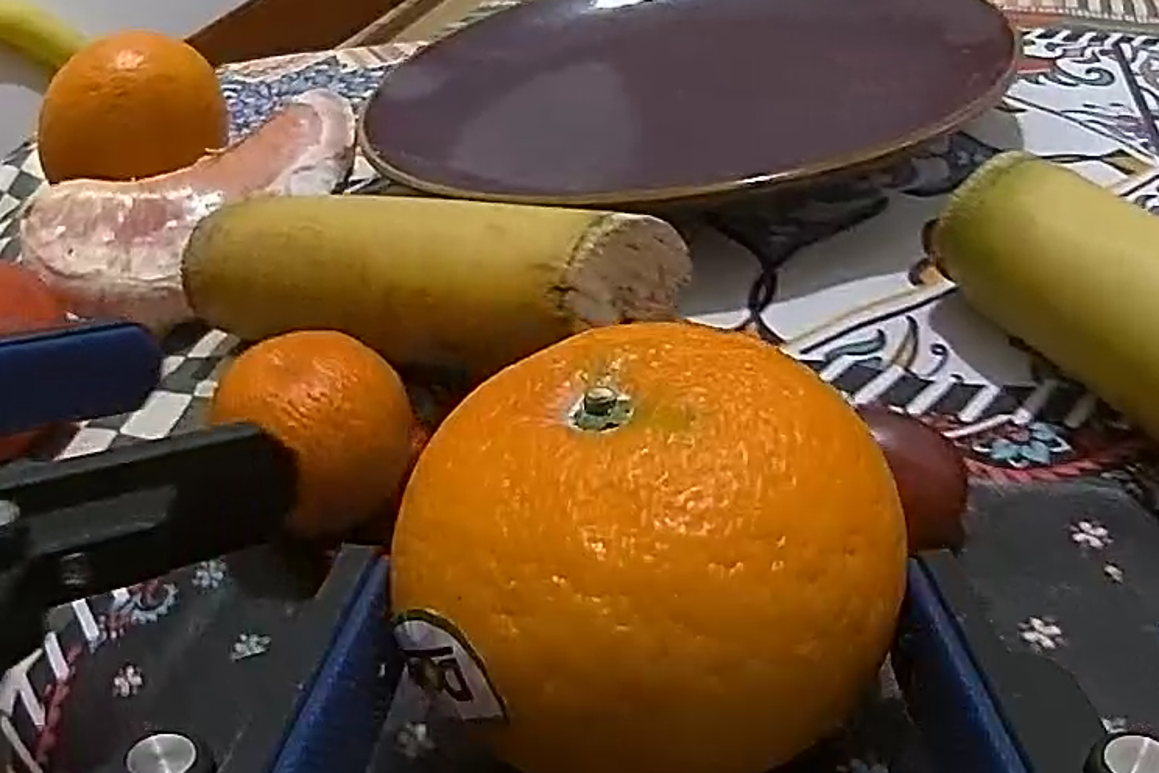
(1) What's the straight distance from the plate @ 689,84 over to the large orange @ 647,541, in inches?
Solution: ~8.9 inches
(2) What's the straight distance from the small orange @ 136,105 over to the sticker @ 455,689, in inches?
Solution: ~9.6 inches
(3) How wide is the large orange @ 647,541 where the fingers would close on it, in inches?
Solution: ~2.2 inches
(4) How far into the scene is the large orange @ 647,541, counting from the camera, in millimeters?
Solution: ~91 millimeters
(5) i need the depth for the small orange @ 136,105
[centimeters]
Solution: ~26.5 centimeters
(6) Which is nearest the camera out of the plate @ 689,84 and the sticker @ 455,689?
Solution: The sticker
